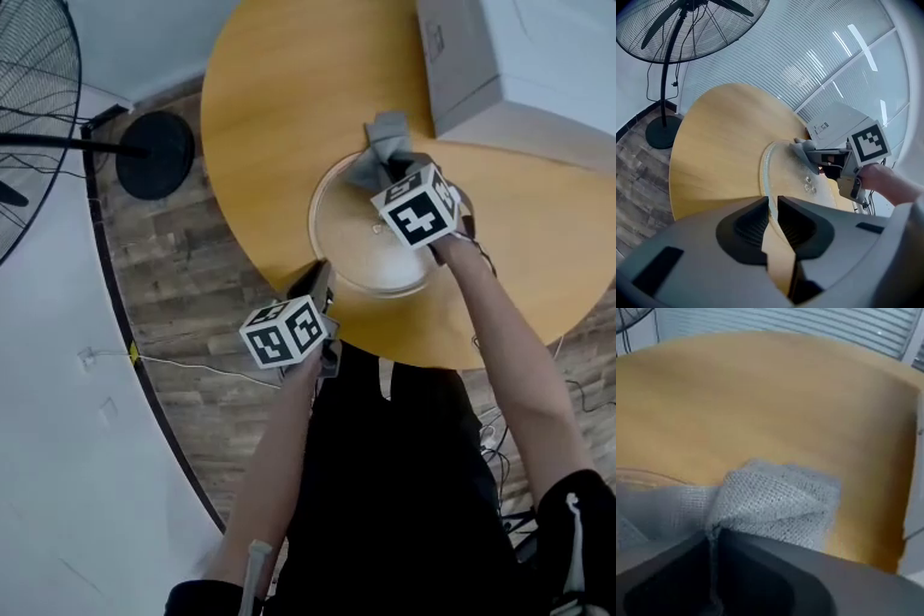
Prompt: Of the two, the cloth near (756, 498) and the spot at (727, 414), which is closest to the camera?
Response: cloth near (756, 498)

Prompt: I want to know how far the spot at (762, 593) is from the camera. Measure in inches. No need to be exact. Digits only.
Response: 3

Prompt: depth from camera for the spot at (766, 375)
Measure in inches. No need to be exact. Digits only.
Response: 10

